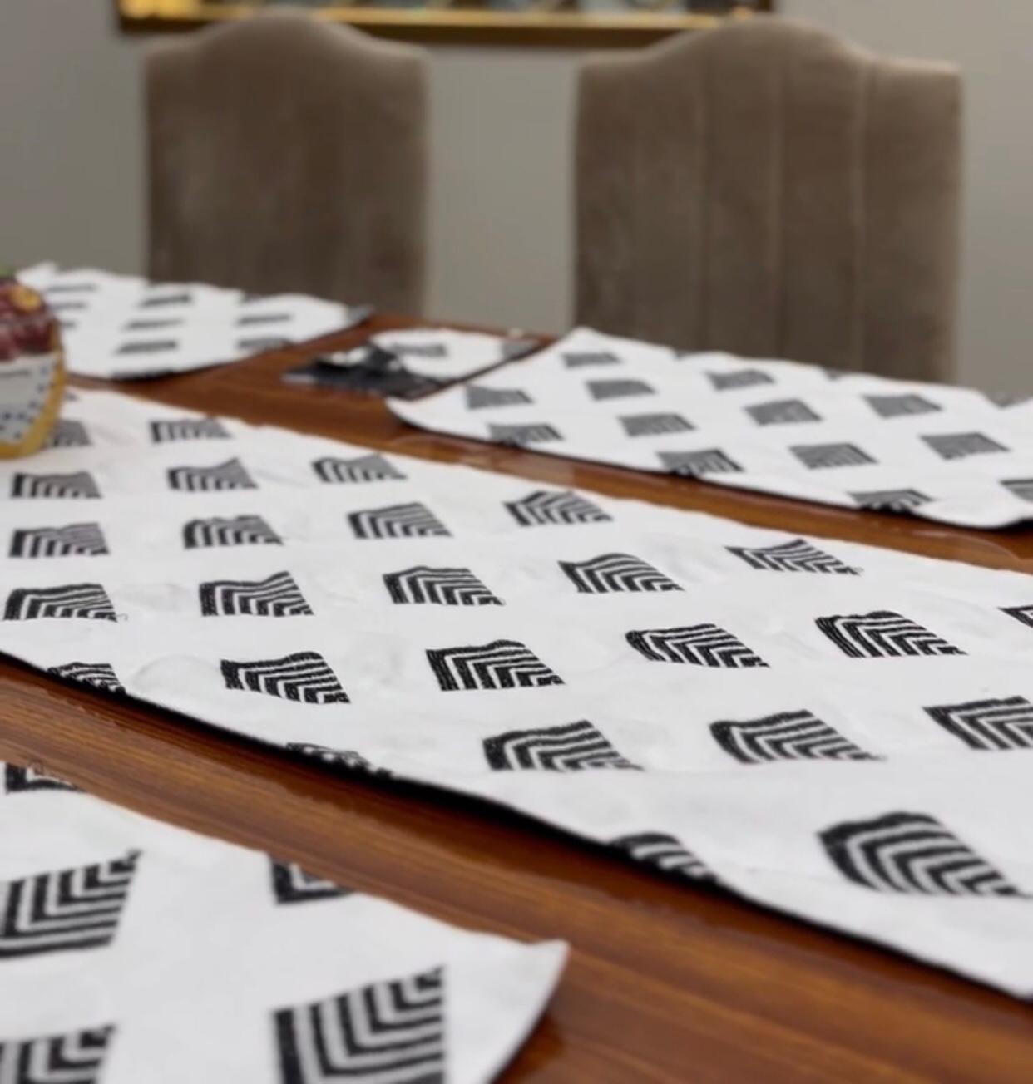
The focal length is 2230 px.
The distance between the camera and pixel (577, 539) comes out to 1.86 m.
The distance between the camera and the upholstered dining chair at (772, 199) comes out to 2.78 m.
The distance between the camera and pixel (652, 720) comes out to 1.60 m.
The distance between the camera and the placemat with chevron print at (175, 322) comes out to 2.55 m.
